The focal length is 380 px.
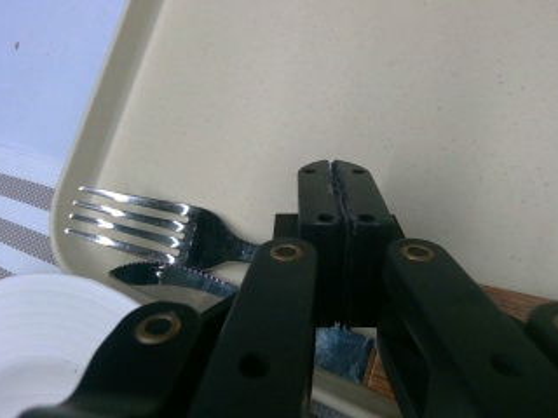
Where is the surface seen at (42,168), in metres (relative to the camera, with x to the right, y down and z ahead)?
(-0.121, -0.021, 0.202)

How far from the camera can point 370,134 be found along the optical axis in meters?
0.124

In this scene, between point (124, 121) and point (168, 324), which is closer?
point (168, 324)

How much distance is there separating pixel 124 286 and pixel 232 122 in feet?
0.248

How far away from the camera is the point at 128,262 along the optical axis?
0.515 ft

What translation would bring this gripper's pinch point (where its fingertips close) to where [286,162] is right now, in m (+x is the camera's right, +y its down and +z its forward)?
(-0.009, -0.012, 0.029)

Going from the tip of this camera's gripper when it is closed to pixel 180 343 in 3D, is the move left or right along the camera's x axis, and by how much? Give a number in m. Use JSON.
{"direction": "left", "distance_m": 0.027}

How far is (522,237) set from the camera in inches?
3.88

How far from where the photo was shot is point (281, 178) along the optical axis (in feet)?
0.444

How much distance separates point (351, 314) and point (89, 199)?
136mm

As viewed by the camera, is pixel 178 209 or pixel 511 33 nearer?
pixel 511 33

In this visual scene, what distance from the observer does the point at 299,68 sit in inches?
5.62

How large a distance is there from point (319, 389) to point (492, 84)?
0.103 metres

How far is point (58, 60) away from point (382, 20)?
181 mm

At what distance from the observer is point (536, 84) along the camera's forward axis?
105mm

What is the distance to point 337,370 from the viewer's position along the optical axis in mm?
106

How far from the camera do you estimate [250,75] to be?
152 millimetres

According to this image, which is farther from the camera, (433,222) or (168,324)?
(433,222)

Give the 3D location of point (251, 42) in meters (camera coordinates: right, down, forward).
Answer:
(-0.011, -0.068, 0.156)

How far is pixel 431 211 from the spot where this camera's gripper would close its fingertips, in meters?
0.034

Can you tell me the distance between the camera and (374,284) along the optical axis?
8.2cm

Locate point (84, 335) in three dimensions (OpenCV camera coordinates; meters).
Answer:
(-0.060, 0.039, 0.121)

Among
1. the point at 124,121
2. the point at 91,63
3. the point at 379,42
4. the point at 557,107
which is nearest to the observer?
the point at 557,107

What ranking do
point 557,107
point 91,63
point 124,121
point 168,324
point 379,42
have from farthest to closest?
point 91,63
point 124,121
point 379,42
point 557,107
point 168,324

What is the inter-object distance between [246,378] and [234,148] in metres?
0.109

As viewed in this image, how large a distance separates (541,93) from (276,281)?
0.097 meters

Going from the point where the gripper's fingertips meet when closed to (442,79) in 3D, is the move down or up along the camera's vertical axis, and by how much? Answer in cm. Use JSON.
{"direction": "up", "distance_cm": 3.7}
